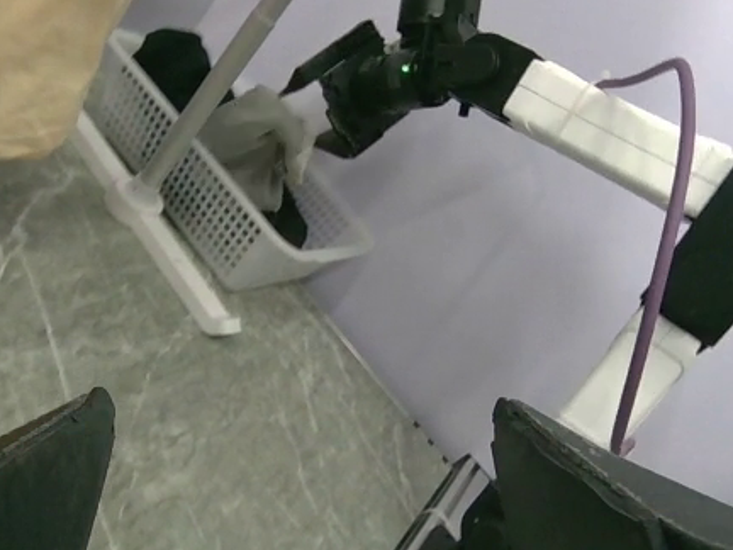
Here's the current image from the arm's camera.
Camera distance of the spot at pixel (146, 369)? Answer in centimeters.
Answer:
56.6 centimeters from the camera.
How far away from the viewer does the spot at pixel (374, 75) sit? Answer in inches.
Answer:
It's roughly 25.8 inches from the lens.
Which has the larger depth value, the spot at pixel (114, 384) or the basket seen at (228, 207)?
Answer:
Probably the basket seen at (228, 207).
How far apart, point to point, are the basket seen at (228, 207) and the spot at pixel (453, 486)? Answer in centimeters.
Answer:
It's about 43.1 centimeters.
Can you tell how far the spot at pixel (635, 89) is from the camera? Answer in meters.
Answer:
0.780 meters, roughly.
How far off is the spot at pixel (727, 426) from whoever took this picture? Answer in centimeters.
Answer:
About 78.7 centimeters from the camera.
